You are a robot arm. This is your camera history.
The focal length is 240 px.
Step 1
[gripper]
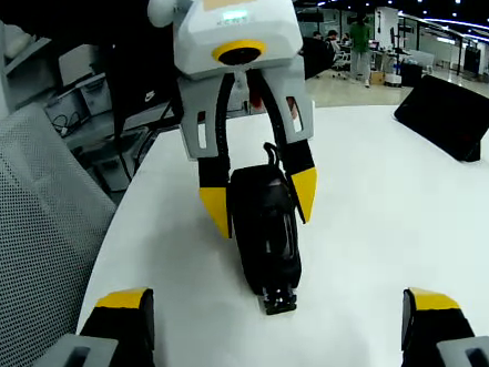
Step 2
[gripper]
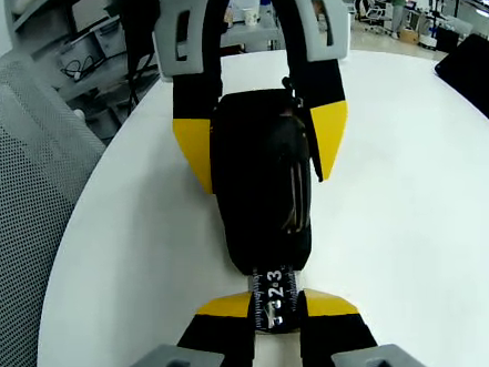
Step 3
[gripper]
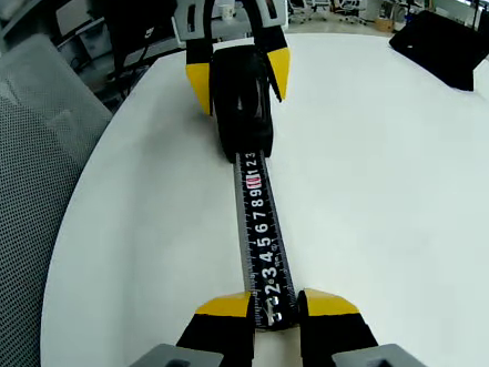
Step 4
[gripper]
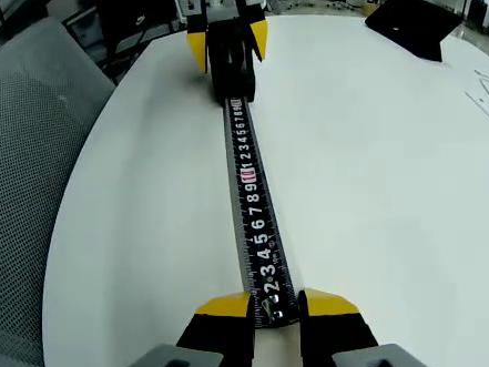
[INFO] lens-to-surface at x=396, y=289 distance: 11.2 cm
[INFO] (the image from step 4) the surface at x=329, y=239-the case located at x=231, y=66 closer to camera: the surface at x=329, y=239
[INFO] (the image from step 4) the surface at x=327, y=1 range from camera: 348.2 cm
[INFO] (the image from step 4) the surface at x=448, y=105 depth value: 21.9 cm
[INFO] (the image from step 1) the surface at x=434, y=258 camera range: 16.3 cm
